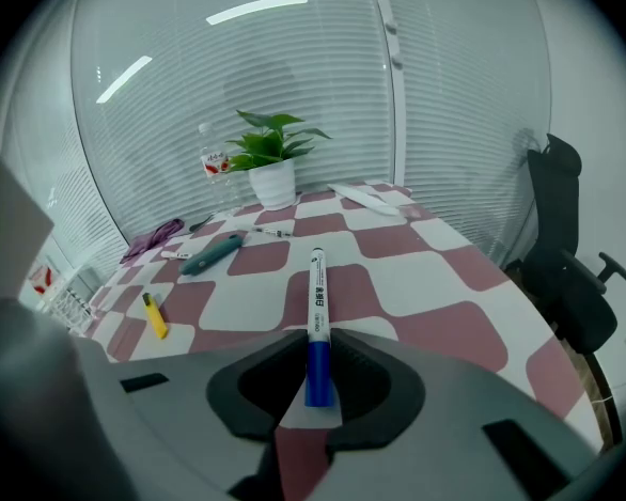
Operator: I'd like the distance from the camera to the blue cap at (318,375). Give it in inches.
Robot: 3.5
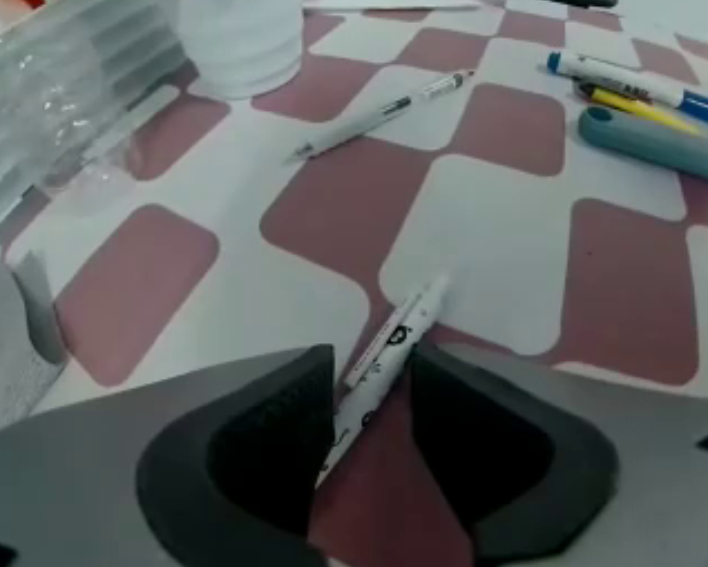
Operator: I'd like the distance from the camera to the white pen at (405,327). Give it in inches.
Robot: 5.2
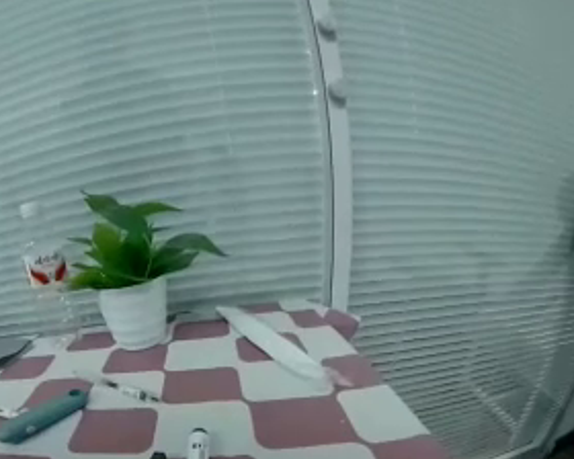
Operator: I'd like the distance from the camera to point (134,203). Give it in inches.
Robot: 18.9
